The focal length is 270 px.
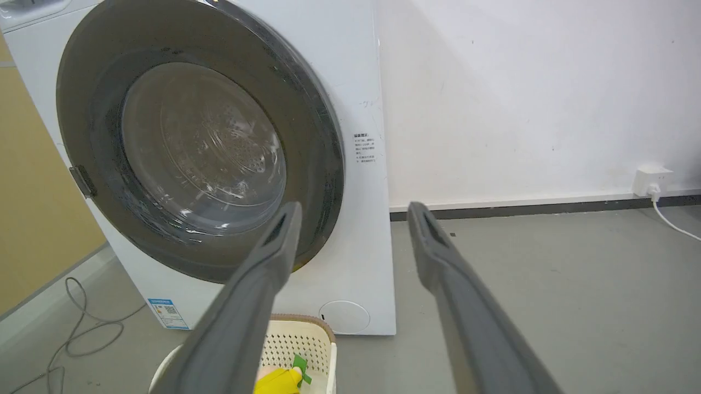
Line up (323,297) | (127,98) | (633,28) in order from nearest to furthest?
(127,98) < (323,297) < (633,28)

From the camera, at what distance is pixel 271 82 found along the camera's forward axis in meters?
0.353

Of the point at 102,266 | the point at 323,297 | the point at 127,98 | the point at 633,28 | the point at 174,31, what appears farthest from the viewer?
the point at 102,266

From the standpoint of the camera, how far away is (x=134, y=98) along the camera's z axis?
43.5cm

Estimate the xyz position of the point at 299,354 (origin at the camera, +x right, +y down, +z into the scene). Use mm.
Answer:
(-103, 332, 560)

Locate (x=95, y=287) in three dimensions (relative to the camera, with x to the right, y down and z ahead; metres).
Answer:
(-0.923, 0.336, 0.946)

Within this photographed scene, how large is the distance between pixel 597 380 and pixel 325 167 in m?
0.651

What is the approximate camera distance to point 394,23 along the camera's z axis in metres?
0.762

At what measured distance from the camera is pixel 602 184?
0.905m

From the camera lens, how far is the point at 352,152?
1.366ft

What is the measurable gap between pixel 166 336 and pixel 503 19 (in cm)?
126.9

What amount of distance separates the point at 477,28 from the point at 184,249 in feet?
3.014

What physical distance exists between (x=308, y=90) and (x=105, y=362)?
0.866m

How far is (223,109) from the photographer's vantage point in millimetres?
456

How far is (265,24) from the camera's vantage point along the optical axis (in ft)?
1.149

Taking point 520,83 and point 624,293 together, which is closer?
point 624,293

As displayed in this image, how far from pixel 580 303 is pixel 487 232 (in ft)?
1.101

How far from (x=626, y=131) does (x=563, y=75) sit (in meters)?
0.298

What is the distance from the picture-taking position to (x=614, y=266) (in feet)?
2.351

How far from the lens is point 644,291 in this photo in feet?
2.068

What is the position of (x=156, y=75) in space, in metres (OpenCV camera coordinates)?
(-0.300, -0.188, 0.411)

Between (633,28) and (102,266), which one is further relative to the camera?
(102,266)

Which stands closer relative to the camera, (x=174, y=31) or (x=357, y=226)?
(x=174, y=31)
